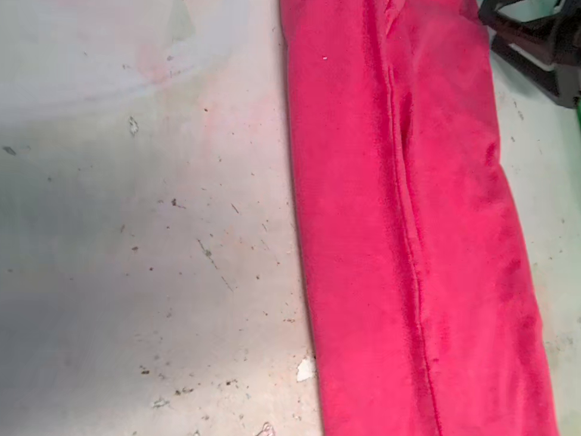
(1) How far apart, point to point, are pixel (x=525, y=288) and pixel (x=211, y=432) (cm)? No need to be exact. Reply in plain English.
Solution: Pixel (x=211, y=432) lies at a distance from pixel (x=525, y=288) of about 25 centimeters.
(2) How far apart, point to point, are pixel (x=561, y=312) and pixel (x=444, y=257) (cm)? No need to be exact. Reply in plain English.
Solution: Pixel (x=444, y=257) lies at a distance from pixel (x=561, y=312) of about 16 centimeters.
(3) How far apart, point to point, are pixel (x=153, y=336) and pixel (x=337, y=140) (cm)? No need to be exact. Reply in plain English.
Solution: Pixel (x=337, y=140) lies at a distance from pixel (x=153, y=336) of about 15 centimeters.
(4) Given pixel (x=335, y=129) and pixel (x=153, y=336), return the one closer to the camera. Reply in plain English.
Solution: Of pixel (x=153, y=336) and pixel (x=335, y=129), the one nearer the lens is pixel (x=153, y=336).
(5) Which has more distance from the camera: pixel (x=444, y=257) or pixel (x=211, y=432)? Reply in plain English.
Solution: In this photo, of pixel (x=211, y=432) and pixel (x=444, y=257), the more distant one is pixel (x=444, y=257).
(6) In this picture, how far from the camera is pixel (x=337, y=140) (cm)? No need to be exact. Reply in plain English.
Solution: Pixel (x=337, y=140) appears at a camera distance of 25 centimeters.
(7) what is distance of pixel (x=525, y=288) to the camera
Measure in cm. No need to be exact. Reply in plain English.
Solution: Pixel (x=525, y=288) is at a depth of 29 centimeters.
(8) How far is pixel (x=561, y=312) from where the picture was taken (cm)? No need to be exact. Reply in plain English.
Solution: Looking through the camera, pixel (x=561, y=312) is about 32 centimeters away.
